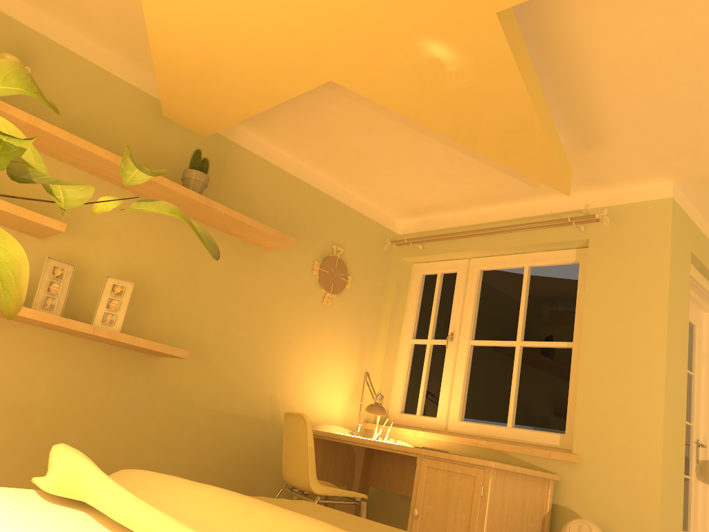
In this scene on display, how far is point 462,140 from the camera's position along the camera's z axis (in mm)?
2961

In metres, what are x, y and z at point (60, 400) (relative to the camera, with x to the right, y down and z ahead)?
(-1.41, 0.64, 2.95)

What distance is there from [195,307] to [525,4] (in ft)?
7.55

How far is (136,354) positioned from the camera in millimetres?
3233

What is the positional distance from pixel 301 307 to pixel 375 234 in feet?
3.02

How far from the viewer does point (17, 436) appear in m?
2.81

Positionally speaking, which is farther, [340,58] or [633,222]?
[633,222]

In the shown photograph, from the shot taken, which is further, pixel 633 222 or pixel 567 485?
pixel 633 222

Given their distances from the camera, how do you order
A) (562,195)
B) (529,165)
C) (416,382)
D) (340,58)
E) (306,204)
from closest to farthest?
(340,58) → (529,165) → (562,195) → (306,204) → (416,382)

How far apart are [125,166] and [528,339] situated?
3.77m

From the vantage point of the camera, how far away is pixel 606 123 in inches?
120

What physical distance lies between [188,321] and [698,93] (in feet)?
9.11

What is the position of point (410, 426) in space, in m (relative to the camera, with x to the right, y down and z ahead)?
(0.39, 1.13, 4.32)

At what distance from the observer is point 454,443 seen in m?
3.87

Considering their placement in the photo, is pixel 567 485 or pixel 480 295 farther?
pixel 480 295

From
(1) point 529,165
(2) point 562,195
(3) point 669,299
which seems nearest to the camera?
(1) point 529,165

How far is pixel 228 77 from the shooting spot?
2.80m

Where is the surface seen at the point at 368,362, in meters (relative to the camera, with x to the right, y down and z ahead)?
(0.10, 0.70, 4.47)

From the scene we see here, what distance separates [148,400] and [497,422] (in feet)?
6.93

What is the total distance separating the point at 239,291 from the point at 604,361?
2134mm

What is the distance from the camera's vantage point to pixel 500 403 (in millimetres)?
3917

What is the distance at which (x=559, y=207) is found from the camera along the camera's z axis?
3908 millimetres

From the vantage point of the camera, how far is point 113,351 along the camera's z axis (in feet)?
10.3
